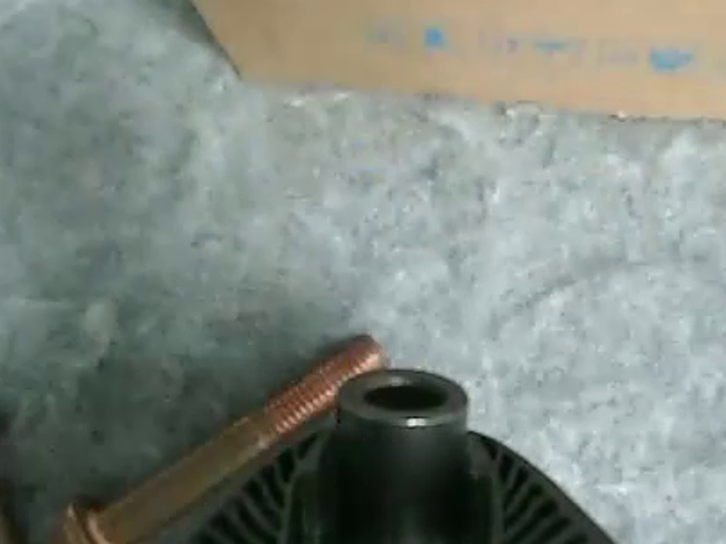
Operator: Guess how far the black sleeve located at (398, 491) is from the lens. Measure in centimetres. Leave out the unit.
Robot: 11.3
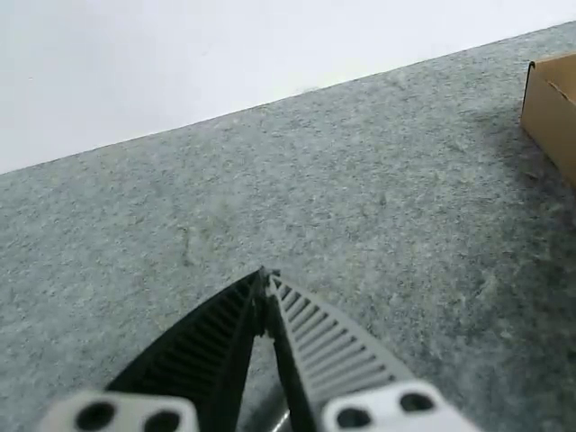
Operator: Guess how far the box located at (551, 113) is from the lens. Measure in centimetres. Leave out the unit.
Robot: 26.6
